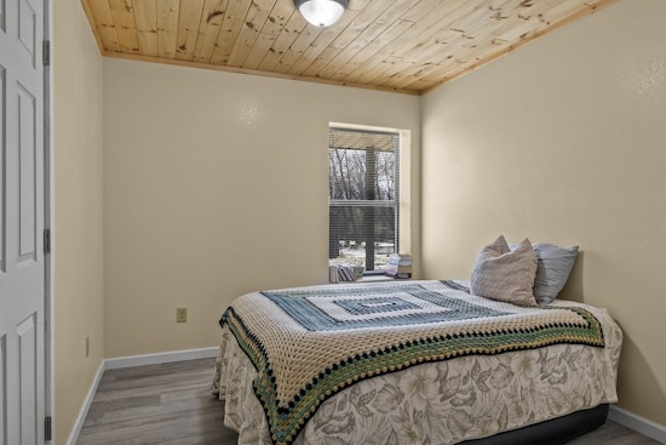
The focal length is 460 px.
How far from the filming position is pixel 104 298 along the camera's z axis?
142 inches

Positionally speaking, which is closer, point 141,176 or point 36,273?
point 36,273

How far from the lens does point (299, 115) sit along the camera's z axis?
4.14 m

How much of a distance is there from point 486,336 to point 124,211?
113 inches

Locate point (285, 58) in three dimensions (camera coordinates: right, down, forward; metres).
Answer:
(-0.38, -1.31, 3.70)

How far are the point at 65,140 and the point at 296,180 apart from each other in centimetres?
209

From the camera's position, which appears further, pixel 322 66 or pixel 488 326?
pixel 322 66

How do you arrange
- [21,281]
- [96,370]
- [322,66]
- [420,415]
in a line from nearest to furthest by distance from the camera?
[21,281]
[420,415]
[96,370]
[322,66]

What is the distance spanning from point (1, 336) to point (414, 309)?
72.1 inches

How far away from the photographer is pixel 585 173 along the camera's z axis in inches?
110

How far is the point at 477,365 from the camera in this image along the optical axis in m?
2.06

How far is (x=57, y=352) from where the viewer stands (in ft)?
6.75

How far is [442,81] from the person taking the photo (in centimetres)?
421

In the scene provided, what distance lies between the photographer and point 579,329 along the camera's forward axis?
2.38 meters

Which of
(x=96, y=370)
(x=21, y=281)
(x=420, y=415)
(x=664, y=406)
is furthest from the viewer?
(x=96, y=370)

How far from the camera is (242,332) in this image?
7.98ft

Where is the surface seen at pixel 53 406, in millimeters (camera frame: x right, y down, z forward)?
(-1150, 760, 1938)

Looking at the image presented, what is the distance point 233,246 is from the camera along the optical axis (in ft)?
12.9

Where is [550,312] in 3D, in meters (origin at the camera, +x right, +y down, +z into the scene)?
(1.18, 0.49, 2.44)

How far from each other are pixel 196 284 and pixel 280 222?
87 centimetres

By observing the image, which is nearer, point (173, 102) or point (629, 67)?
point (629, 67)

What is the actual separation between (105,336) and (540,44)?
386 cm

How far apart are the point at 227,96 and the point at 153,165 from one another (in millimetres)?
838
